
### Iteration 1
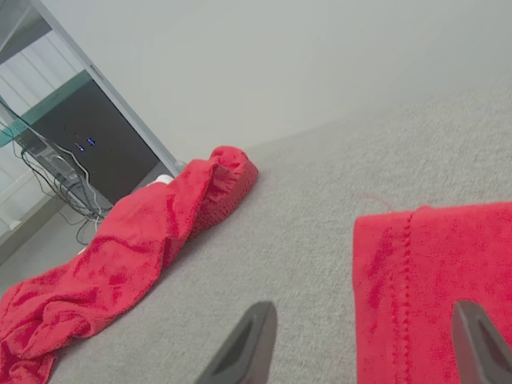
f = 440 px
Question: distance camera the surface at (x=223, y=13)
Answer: 0.836 meters.

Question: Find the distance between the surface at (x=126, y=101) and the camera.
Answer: 1.155 meters.

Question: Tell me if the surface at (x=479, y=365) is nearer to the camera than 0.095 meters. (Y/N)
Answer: Y.

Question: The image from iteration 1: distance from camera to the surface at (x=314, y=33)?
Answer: 0.762 meters.


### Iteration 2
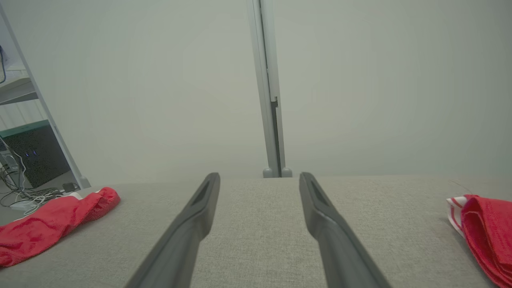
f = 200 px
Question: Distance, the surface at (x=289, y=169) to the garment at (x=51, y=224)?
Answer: 0.648 meters.

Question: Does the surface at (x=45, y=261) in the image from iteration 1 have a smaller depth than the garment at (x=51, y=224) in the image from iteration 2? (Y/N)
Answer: N.

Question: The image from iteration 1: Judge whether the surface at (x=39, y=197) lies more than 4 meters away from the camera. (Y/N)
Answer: N.


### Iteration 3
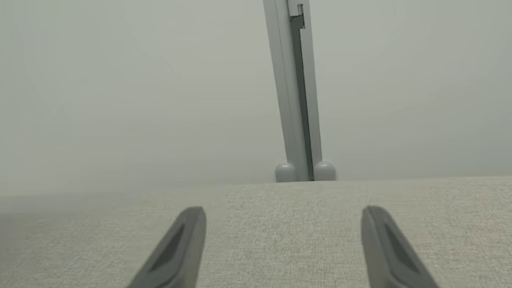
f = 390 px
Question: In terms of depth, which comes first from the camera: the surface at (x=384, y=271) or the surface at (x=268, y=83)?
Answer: The surface at (x=384, y=271).

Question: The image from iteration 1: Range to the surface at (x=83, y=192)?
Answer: 2.117 meters.

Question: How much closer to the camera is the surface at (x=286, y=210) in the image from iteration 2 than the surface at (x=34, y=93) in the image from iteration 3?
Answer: 0.478 meters.

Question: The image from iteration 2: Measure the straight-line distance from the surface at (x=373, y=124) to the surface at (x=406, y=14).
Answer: 0.299 meters.

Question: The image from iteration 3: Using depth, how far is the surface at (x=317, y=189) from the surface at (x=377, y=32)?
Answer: 0.335 meters.

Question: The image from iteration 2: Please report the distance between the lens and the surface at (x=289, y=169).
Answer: 0.759 meters.

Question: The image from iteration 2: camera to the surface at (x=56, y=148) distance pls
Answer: 1.677 meters.

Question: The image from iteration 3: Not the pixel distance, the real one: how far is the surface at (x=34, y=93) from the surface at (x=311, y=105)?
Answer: 0.540 meters.

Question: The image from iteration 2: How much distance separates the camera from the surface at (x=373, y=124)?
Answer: 0.629 meters.

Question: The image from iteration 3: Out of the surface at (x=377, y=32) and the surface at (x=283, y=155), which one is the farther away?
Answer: The surface at (x=283, y=155).

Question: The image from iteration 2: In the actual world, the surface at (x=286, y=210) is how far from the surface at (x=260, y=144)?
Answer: 0.452 meters.

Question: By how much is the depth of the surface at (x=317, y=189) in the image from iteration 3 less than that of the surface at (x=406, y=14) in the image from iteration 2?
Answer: 0.134 meters.

